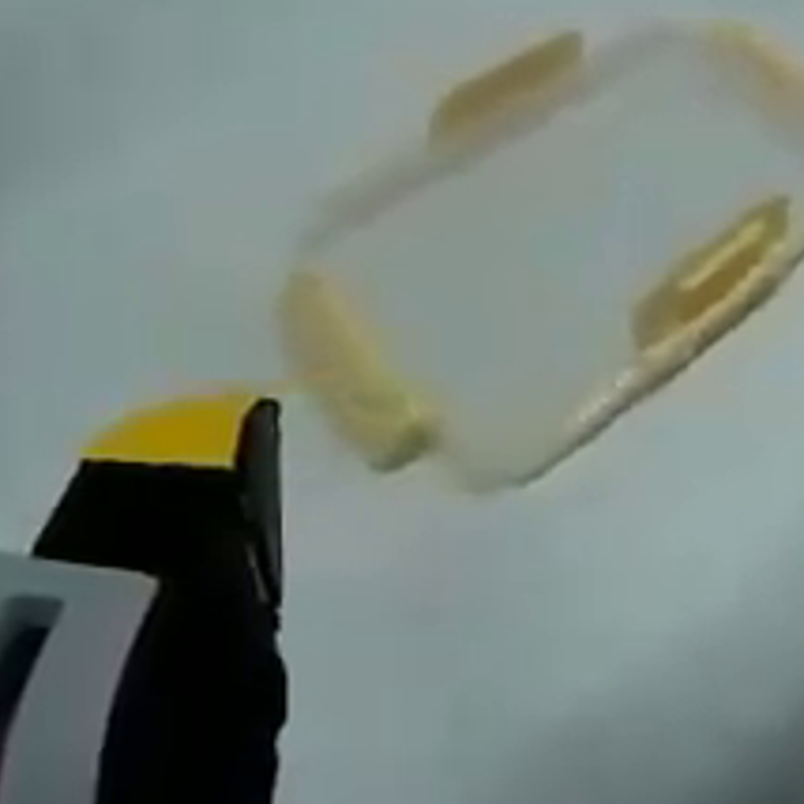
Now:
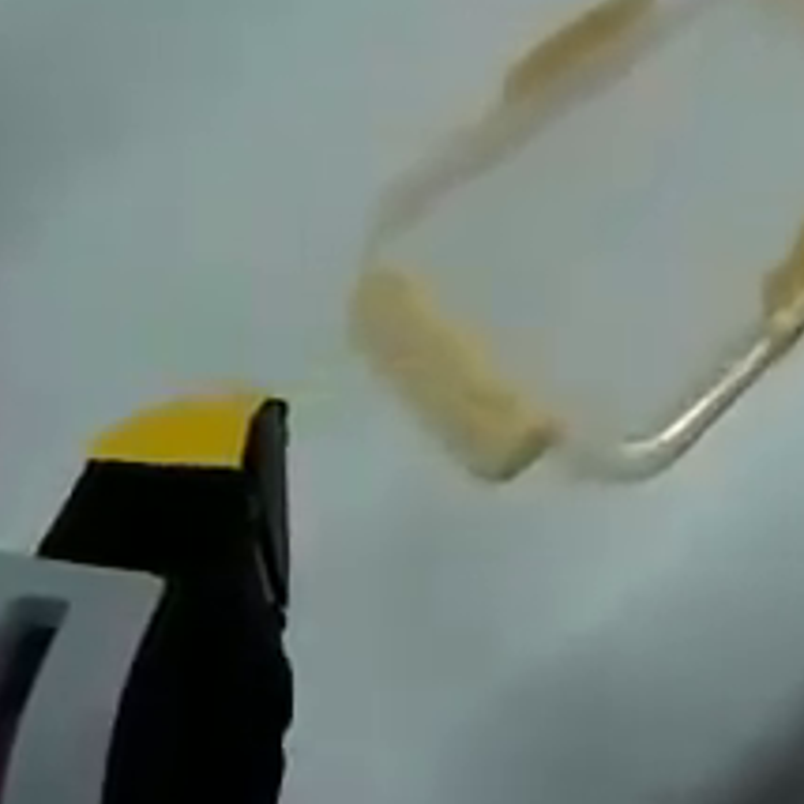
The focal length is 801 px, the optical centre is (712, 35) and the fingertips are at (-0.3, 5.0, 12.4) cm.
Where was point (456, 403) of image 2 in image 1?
[346, 399]
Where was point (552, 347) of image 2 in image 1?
[447, 358]
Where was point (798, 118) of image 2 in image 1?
[708, 168]
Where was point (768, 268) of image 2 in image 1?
[636, 305]
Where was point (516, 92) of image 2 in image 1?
[443, 127]
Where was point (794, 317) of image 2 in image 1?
[670, 353]
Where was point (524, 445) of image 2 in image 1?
[404, 440]
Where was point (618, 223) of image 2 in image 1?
[522, 253]
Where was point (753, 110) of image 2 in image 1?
[666, 159]
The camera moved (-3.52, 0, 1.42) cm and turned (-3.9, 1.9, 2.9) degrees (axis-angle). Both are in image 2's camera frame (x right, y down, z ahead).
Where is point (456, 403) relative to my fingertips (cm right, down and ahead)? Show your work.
Match in image 1: (346, 399)
Lens distortion: too large to triangulate
Estimated depth ≈ 17.5 cm
Right of the camera ≈ -6.3 cm
Down from the camera ≈ 9.1 cm
Offset = (right, down, depth) − fingertips = (-6.3, 9.1, 17.5) − (-0.3, 5.0, 12.4) = (-6.0, 4.1, 5.1) cm
Is that point where the fingertips would close? no
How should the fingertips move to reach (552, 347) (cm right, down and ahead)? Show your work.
Match in image 1: (447, 358)
Lens distortion: too large to triangulate
Estimated depth ≈ 19.1 cm
Right of the camera ≈ -4.1 cm
Down from the camera ≈ 8.0 cm
Offset = (right, down, depth) − fingertips = (-4.1, 8.0, 19.1) − (-0.3, 5.0, 12.4) = (-3.8, 3.0, 6.7) cm
Is that point where the fingertips would close? no
